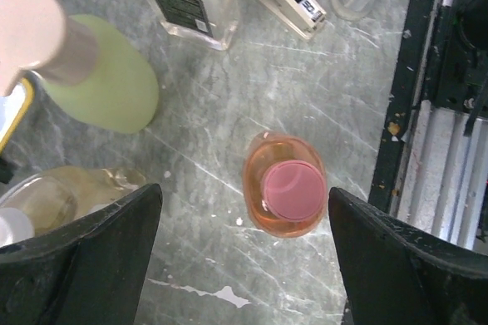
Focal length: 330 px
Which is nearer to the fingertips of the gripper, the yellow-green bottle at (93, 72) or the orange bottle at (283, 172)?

the orange bottle

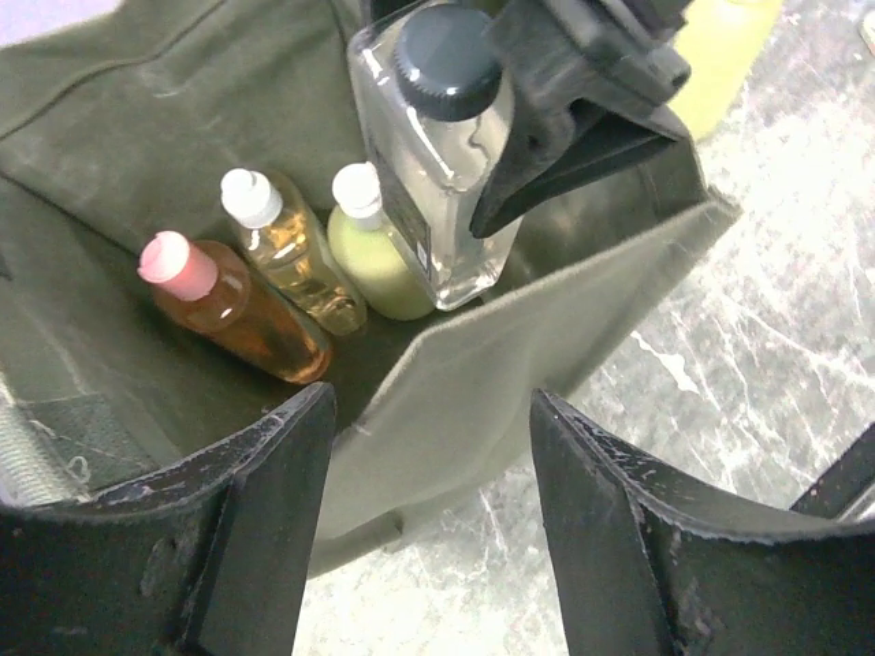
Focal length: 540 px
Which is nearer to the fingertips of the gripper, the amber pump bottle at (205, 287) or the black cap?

the black cap

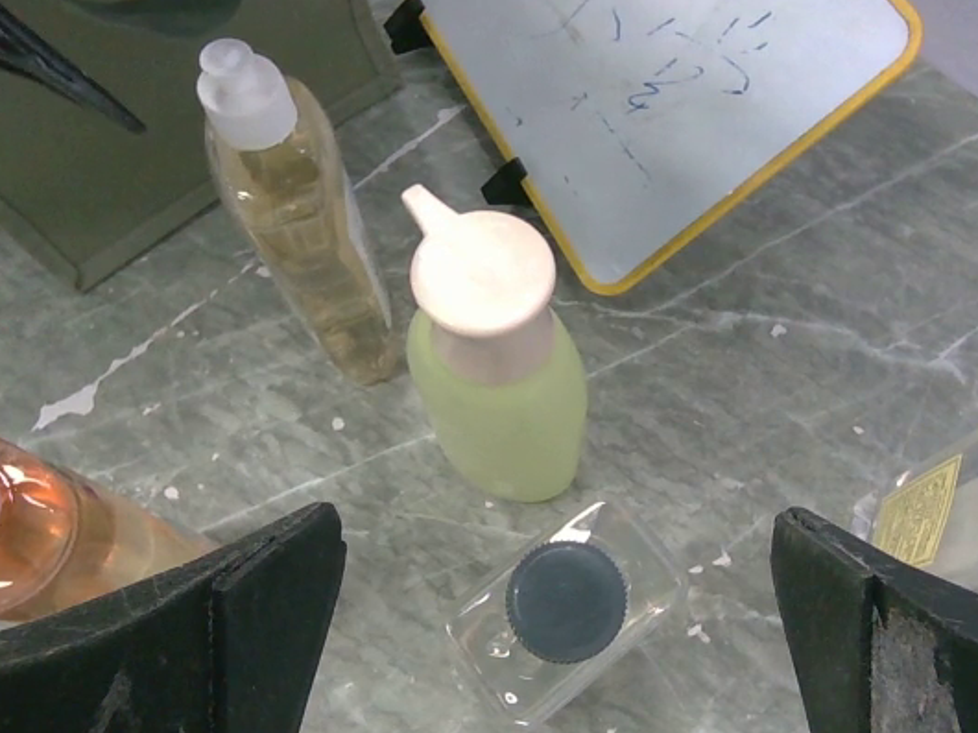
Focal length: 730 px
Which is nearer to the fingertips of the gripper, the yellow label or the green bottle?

the green bottle

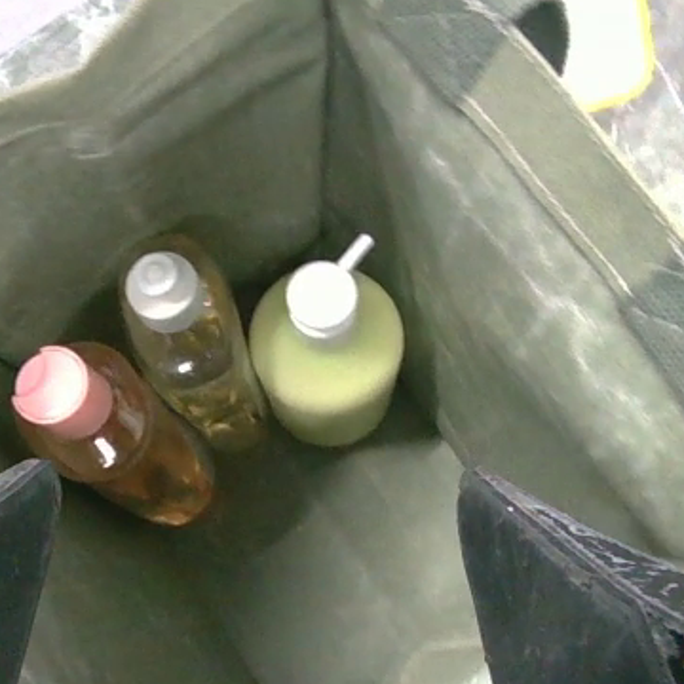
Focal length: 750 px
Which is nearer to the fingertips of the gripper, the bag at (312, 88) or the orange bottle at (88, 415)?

the orange bottle

